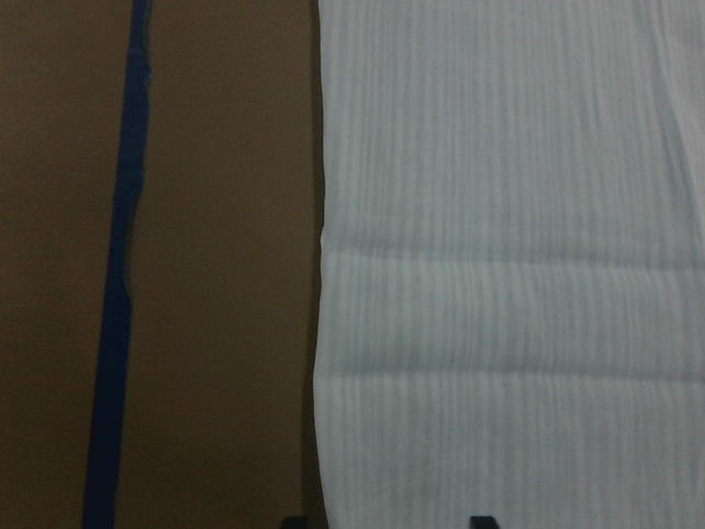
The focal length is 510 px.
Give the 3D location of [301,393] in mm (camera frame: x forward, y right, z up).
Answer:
(177, -18, -44)

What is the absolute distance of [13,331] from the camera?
17.3cm

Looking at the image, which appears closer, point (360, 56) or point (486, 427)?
point (486, 427)

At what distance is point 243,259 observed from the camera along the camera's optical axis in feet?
0.608

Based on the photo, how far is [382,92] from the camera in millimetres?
204

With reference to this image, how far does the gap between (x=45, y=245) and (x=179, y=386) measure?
0.069m

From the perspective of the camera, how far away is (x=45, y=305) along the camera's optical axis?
0.176 metres

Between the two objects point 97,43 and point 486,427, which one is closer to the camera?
point 486,427

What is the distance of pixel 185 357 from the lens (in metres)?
0.176

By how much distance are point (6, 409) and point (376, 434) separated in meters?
0.123

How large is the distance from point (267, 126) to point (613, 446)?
0.173m

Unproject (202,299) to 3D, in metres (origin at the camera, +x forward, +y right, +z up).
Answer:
(0.181, -0.053, -0.011)

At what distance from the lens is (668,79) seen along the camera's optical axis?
0.216m

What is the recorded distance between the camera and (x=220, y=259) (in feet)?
0.606

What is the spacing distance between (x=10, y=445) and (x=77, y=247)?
0.068 metres

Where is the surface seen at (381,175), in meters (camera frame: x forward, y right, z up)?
(0.196, 0.011, 0.035)

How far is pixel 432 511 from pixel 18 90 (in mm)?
215

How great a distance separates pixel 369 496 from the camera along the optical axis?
0.557 feet

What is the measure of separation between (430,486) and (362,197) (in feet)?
0.344

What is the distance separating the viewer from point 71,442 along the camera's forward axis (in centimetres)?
16.7

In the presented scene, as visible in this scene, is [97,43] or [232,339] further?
[97,43]
